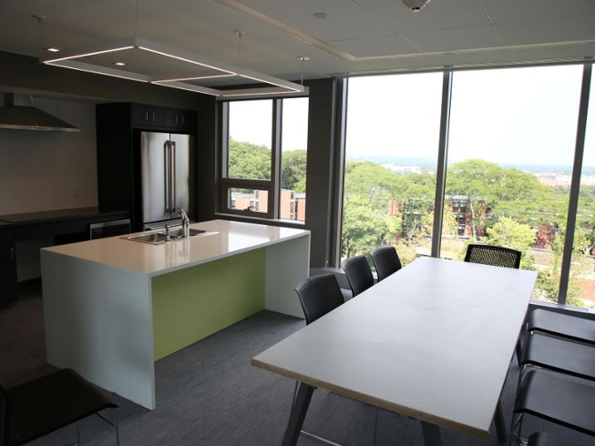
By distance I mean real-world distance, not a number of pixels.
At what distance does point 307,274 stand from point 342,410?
1.75 meters

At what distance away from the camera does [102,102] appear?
567 cm

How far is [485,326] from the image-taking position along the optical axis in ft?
7.71

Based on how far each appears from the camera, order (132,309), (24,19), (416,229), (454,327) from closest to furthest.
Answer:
(454,327) → (132,309) → (24,19) → (416,229)

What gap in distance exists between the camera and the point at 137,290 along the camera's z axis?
2765mm

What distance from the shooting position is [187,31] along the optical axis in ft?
11.9

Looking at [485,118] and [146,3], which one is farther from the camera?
[485,118]

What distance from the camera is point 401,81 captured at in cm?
523

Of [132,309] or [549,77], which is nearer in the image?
[132,309]

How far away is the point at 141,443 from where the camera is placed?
2.50 m

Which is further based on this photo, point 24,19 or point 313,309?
point 24,19

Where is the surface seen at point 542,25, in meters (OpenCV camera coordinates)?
(1.69, -1.36, 3.12)

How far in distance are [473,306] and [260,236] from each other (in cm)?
203

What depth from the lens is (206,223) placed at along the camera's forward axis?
4694 millimetres

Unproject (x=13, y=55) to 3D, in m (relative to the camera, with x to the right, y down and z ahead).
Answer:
(-2.86, -1.68, 4.46)

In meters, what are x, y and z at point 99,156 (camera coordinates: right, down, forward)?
(-2.67, -0.90, 5.99)

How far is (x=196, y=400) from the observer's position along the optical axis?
2.98 m

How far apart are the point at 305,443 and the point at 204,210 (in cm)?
466

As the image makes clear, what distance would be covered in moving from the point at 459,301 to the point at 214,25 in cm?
268

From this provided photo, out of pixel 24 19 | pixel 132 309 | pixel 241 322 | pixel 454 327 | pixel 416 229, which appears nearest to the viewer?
pixel 454 327

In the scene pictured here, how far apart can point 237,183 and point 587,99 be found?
14.1 feet

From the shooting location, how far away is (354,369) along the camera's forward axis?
181 cm

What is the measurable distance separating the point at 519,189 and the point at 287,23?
3.05 meters
